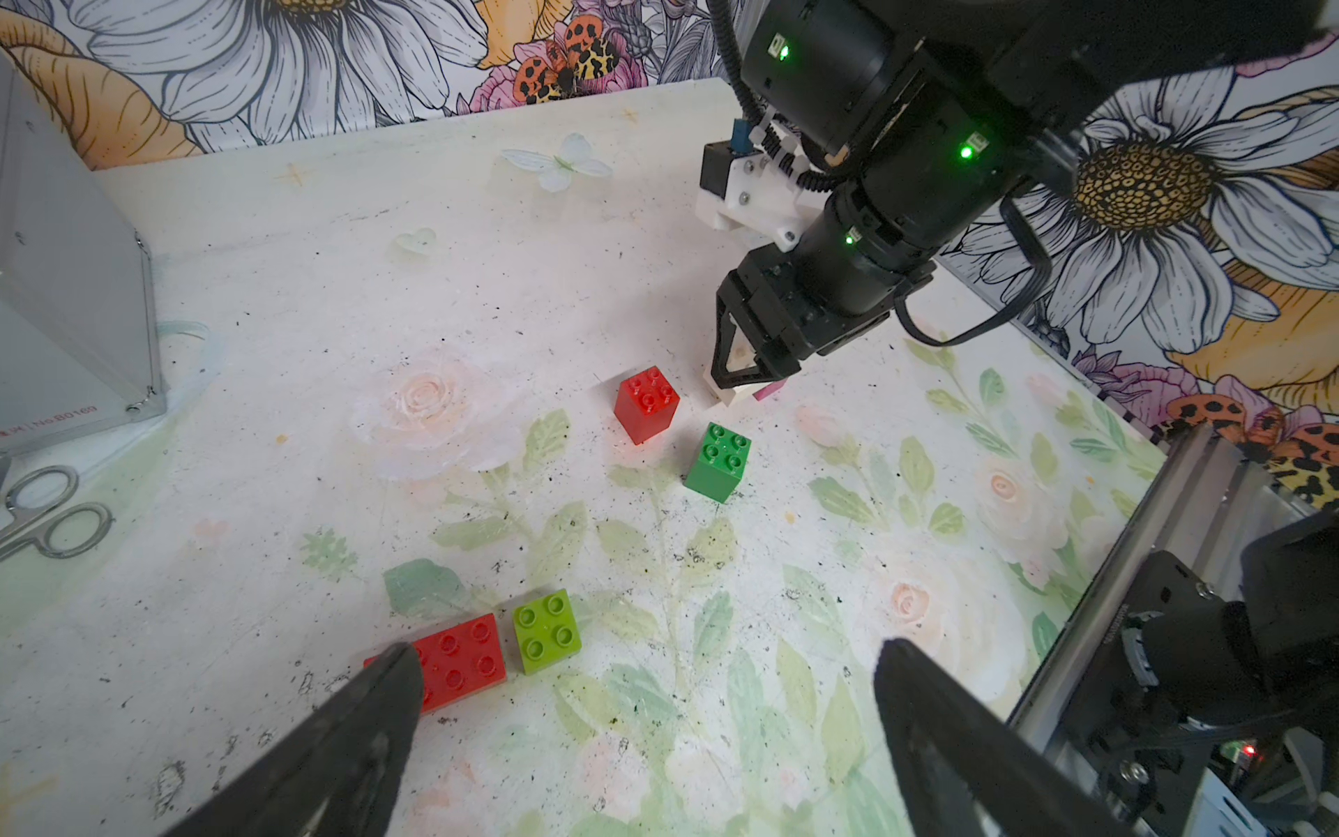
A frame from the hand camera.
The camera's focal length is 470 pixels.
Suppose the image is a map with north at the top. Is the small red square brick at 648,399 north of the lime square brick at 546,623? yes
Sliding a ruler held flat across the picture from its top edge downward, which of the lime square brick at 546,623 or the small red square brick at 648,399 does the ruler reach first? the small red square brick
